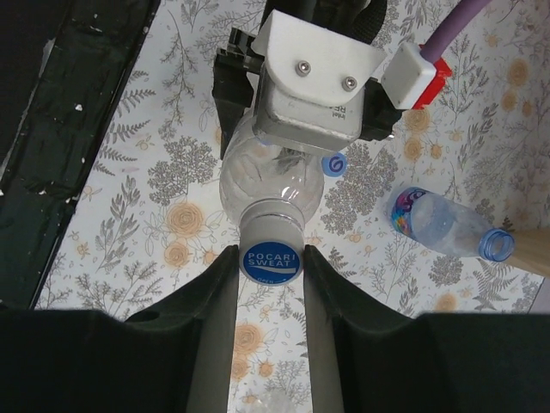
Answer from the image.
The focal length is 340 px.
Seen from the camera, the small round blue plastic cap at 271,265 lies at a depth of 14.3 cm.
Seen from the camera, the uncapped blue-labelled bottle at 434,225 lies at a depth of 36.5 cm.
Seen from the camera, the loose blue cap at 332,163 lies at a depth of 41.3 cm.
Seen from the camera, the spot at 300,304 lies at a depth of 44.3 cm.
